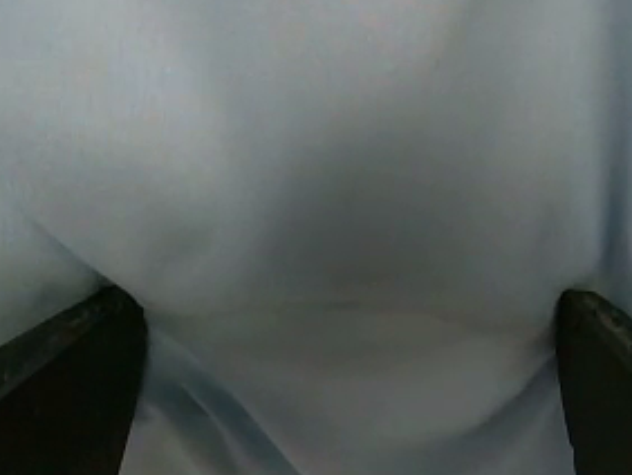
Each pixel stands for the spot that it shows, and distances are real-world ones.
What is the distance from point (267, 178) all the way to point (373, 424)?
4.9 centimetres

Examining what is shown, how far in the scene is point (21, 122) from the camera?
0.409ft

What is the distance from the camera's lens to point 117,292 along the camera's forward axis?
14.3cm

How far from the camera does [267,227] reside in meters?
0.14

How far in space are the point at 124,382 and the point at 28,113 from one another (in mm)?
46

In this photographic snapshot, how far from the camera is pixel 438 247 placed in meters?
0.14

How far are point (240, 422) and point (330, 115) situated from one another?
0.192 feet

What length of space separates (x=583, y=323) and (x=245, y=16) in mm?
66

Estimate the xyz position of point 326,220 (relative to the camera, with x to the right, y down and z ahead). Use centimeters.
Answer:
(0.2, -0.3, 13.7)

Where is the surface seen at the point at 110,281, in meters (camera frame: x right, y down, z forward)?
(-0.031, 0.006, 0.139)

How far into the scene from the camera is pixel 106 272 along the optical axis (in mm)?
136

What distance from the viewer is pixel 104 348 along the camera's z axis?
13.2cm

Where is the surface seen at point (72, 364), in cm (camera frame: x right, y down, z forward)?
(-3.2, 1.7, 12.1)

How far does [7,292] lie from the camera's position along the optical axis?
136mm

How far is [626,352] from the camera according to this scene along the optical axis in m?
0.11

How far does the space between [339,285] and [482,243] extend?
0.02m

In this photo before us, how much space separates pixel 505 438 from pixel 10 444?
8.9 centimetres

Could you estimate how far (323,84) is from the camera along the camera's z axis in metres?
0.13
